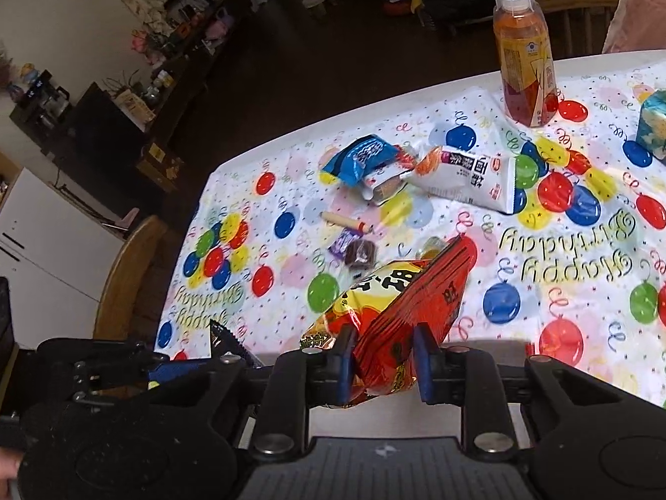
Prompt: In terms of actual size, which is smaller: the white packet at column 478, row 179 or the blue packet at column 370, row 152?
Options: the blue packet | the white packet
Response: the blue packet

Prompt: the move from the white packet at column 478, row 179 to the blue packet at column 370, row 152 in camera left/right, up/down, forward/back?
Options: right: 4.8in / down: 1.5in / forward: 1.6in | right: 4.8in / up: 1.5in / forward: 1.6in | left: 4.8in / up: 1.5in / forward: 1.6in | left: 4.8in / down: 1.5in / forward: 1.6in
Response: left: 4.8in / up: 1.5in / forward: 1.6in

